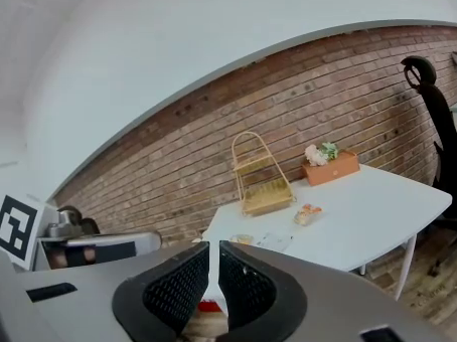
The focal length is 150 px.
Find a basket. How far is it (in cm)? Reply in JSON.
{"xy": [262, 176], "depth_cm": 81.7}
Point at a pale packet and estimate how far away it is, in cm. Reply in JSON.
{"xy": [307, 213], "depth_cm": 39.6}
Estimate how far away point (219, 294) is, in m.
0.304
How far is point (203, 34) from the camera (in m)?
0.621
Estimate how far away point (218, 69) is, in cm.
65.4
